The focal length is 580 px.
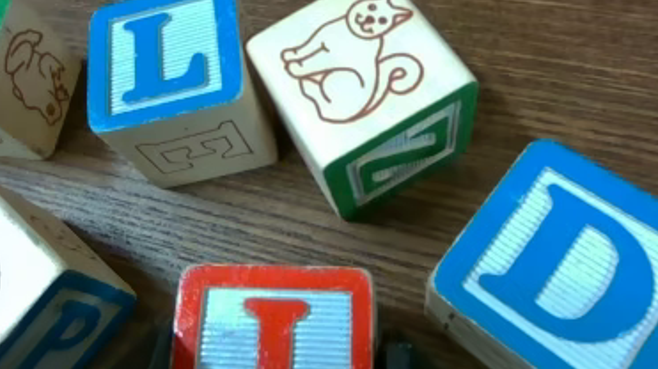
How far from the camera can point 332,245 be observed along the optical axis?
122 millimetres

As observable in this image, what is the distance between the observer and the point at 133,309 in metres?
0.122

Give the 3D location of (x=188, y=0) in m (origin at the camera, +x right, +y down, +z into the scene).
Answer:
(-0.028, -0.037, 0.111)

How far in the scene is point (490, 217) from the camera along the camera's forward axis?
3.46 inches

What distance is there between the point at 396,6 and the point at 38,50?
0.278 ft

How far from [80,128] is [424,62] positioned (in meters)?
0.090

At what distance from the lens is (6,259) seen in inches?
3.83

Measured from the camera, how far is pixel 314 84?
0.100 m

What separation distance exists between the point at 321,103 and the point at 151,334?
1.83 inches

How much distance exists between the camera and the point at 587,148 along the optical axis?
122 millimetres

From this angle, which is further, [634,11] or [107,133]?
[634,11]

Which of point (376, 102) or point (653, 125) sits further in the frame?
point (653, 125)

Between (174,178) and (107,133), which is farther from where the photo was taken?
(174,178)

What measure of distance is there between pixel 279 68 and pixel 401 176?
0.033m

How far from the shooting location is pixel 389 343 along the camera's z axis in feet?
0.290

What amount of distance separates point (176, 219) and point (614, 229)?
8.6 centimetres

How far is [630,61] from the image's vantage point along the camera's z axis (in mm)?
127

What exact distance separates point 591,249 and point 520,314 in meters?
0.014

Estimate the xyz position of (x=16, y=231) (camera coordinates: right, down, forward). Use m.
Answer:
(-0.056, 0.008, 0.099)

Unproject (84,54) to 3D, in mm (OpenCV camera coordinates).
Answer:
(-67, -35, 149)

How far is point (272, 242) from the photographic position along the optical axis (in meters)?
0.124
